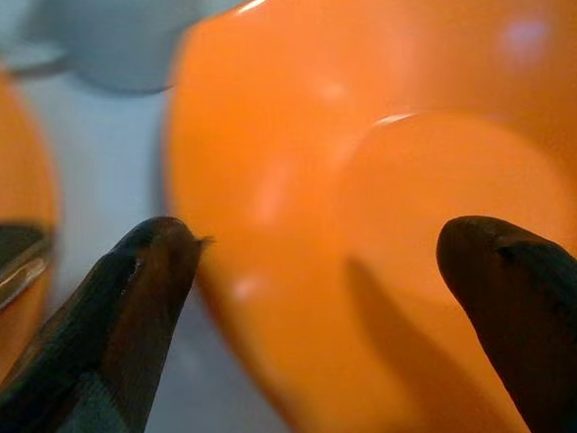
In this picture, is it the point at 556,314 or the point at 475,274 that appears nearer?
the point at 556,314

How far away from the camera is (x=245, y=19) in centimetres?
14.4

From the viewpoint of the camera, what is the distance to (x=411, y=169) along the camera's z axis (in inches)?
6.73

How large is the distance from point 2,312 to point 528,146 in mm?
207

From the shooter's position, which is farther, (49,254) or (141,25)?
(141,25)

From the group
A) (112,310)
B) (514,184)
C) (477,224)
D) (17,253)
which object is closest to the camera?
(112,310)

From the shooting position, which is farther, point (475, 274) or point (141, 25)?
point (141, 25)

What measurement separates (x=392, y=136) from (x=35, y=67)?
6.80 inches

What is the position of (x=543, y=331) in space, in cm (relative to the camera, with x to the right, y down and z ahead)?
(4.4, 2.0, 7.0)

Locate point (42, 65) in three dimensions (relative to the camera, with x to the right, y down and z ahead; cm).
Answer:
(-11.7, -7.2, 18.6)

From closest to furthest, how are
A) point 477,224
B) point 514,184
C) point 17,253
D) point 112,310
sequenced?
point 112,310, point 477,224, point 17,253, point 514,184

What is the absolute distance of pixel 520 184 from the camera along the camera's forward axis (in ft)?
0.555

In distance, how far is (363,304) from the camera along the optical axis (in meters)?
0.135

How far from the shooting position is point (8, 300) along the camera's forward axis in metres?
0.120

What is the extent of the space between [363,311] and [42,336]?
3.76 inches

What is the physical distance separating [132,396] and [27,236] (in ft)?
0.298

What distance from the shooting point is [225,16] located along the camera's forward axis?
14.0cm

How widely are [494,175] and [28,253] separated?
180mm

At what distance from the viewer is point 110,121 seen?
0.618ft

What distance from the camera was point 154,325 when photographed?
3.00 inches

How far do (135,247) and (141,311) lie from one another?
0.014m

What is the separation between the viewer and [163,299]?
81 millimetres

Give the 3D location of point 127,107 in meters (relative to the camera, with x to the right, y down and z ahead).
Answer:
(-0.080, -0.054, 0.194)
